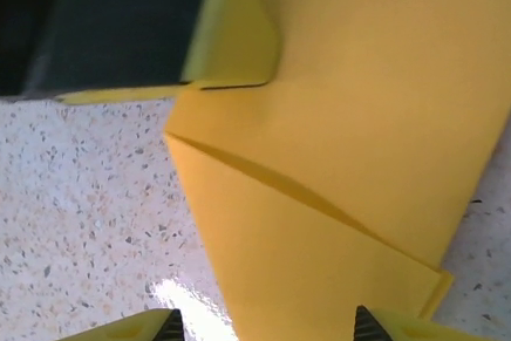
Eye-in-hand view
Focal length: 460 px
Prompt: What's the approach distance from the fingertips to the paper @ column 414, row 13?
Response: 3.0 inches

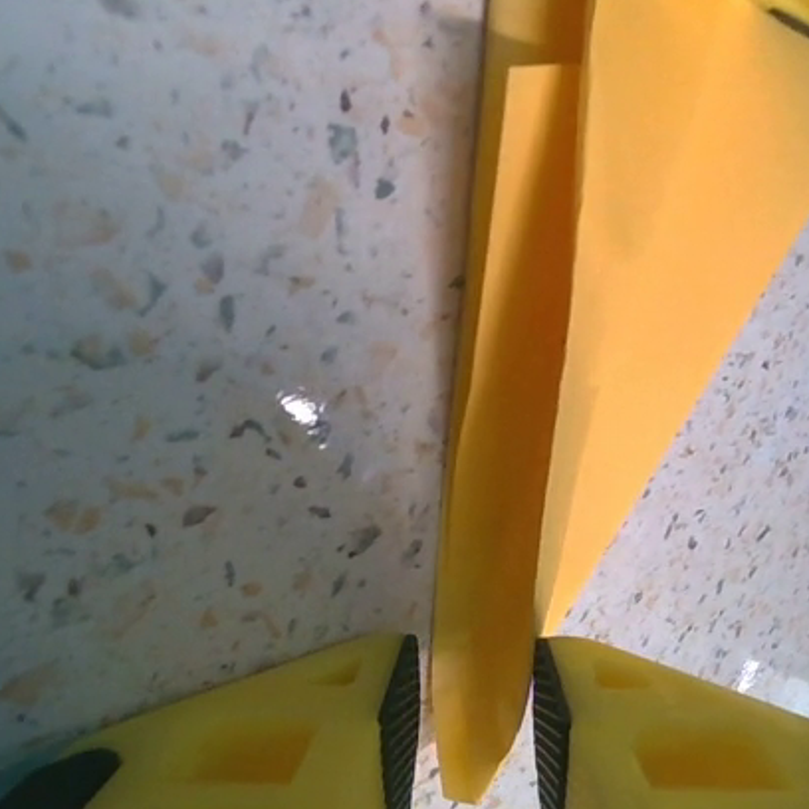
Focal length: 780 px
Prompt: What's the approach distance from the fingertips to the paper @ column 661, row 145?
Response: 1.4 inches

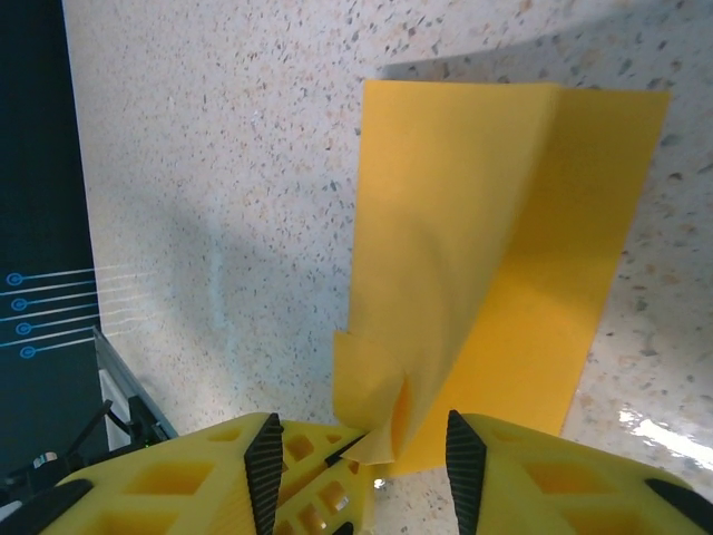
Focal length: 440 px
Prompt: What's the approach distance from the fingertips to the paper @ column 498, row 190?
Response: 2.3 inches

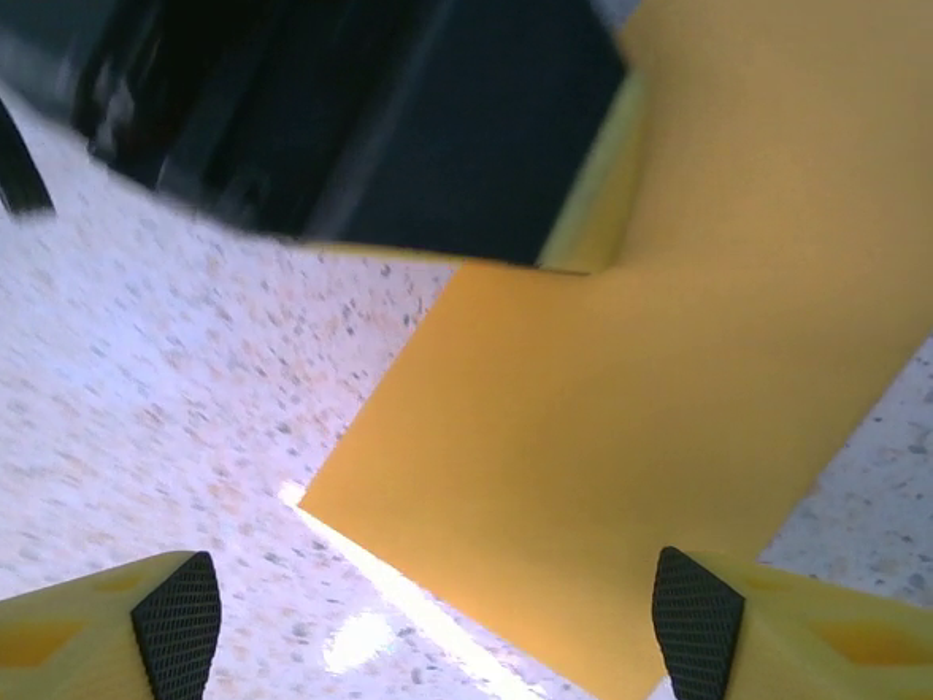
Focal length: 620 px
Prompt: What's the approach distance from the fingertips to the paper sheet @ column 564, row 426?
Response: 2.7 inches

